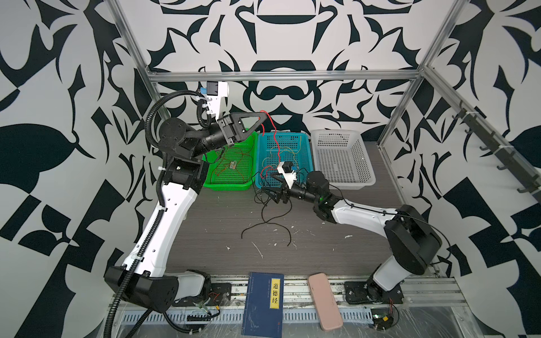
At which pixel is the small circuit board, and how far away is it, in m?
(380, 317), 0.723 m
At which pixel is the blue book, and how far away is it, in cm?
(263, 317), 69.8 cm
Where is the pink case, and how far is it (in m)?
(330, 318), 0.693 m
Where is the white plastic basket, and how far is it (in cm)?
(342, 159), 116.3 cm
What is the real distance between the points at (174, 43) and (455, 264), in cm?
137.5
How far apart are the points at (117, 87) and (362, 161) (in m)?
1.097
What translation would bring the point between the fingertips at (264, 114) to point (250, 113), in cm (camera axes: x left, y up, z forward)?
3.2, 0.0, -1.0
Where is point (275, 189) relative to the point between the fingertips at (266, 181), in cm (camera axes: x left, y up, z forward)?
-3.2, -2.0, -6.9
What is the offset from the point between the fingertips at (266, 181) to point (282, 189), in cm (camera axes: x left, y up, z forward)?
-5.8, -2.3, -6.9
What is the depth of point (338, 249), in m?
0.863
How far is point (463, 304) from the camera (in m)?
0.739
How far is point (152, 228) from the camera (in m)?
0.417
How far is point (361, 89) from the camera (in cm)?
104.1
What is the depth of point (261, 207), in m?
0.980
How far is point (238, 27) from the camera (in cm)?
82.1
